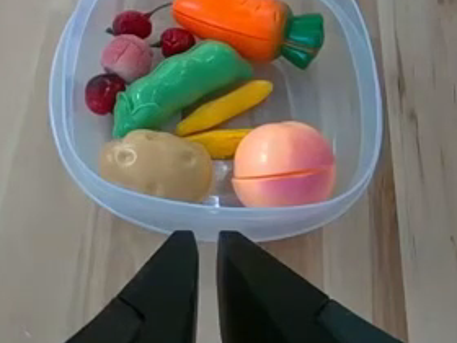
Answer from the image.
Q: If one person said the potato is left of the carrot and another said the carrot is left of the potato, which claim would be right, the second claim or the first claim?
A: the first claim
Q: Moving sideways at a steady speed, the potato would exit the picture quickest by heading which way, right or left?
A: left
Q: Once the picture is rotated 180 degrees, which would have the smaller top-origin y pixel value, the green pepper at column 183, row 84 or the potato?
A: the potato
